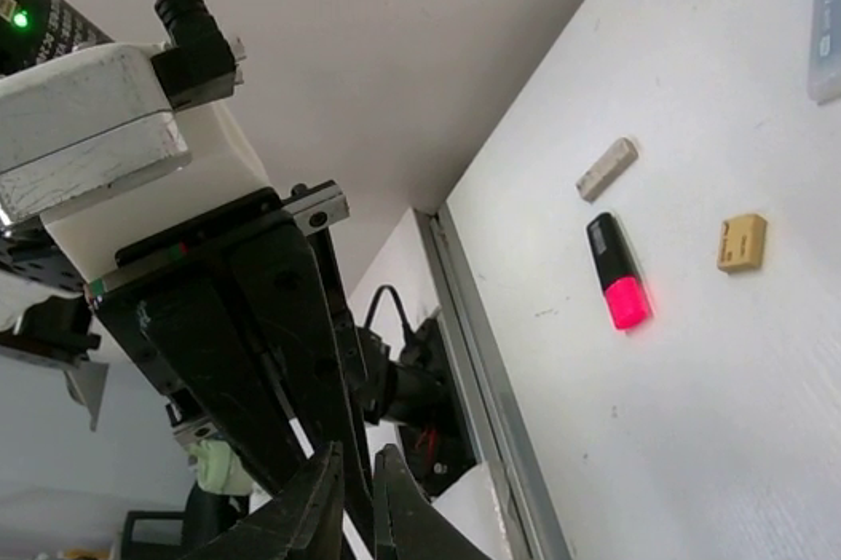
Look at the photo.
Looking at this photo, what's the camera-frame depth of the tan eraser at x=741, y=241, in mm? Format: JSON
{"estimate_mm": 385}
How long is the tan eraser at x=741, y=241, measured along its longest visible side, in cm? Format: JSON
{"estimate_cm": 3.7}
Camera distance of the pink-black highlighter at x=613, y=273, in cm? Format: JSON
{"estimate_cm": 46.8}
